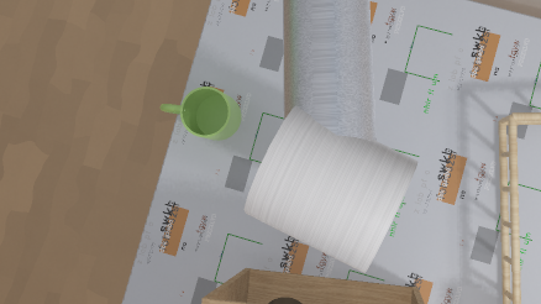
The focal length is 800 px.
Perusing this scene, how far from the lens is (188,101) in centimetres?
105.5

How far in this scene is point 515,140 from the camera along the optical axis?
3.213ft

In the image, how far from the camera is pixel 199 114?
1.119 meters

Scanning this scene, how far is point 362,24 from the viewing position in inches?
25.23

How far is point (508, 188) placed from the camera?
100.6 cm
